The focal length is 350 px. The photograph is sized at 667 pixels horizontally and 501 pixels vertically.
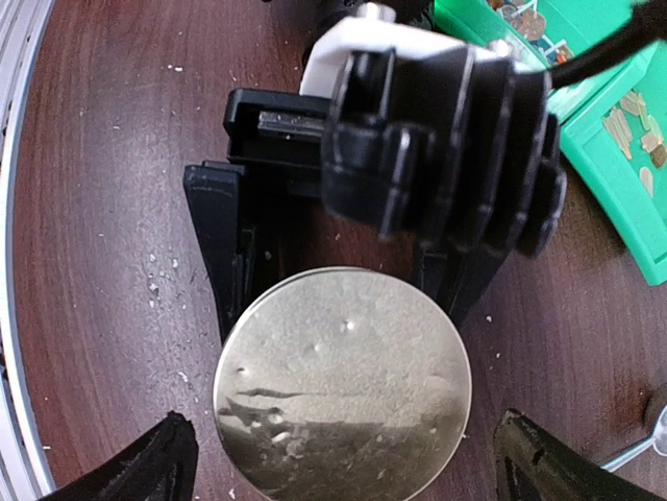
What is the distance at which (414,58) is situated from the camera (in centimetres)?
5.2

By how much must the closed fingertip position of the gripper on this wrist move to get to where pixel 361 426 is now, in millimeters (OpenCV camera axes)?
(5, -1, 6)

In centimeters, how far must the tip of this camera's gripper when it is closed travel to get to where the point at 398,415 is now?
1.9

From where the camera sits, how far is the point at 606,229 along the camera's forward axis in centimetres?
19.7

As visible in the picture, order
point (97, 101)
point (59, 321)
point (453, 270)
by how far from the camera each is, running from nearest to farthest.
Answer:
point (453, 270) < point (59, 321) < point (97, 101)

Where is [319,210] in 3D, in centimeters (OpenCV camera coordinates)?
(-1.0, -1.9, 17.8)

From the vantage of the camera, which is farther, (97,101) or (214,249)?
(97,101)

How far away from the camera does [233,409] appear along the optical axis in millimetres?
93

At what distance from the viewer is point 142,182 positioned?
17.0cm

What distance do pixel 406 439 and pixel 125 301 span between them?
14.9cm

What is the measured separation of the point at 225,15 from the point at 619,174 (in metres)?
0.26

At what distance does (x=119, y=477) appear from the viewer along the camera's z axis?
56 mm

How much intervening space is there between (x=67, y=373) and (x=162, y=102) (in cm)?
16.5

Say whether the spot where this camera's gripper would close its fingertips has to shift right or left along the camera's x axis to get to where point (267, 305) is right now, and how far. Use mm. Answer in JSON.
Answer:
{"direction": "left", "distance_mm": 23}

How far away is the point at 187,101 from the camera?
180mm

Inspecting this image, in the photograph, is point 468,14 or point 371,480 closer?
point 371,480

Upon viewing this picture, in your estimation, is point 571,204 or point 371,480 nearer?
point 371,480

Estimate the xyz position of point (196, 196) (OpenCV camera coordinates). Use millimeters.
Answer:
(-46, -17, 106)

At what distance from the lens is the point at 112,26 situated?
0.601ft

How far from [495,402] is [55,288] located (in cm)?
25.6

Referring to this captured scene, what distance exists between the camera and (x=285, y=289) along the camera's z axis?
103 millimetres

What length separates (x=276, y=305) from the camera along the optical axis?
102 millimetres

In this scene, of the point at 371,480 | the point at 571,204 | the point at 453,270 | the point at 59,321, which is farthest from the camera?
the point at 571,204

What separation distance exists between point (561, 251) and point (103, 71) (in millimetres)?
316

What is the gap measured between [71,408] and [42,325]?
5.1 cm

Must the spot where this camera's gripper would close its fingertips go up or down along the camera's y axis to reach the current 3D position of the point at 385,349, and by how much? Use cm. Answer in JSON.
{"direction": "up", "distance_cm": 2.4}

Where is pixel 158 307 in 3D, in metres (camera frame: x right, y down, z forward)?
(-0.091, 0.030, 0.161)
